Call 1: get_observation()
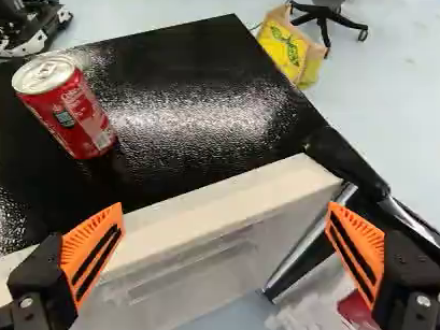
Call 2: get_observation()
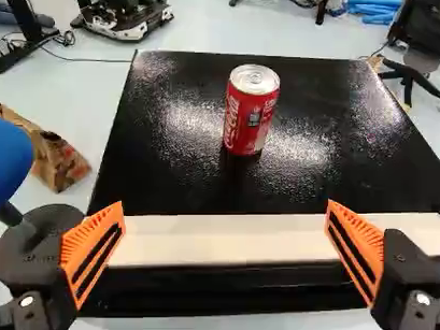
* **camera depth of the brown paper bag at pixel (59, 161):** 1.034m
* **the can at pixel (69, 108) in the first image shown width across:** 0.053m
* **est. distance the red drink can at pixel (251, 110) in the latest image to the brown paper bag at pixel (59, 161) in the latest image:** 1.024m
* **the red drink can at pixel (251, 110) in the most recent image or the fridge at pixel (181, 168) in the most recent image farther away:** The fridge
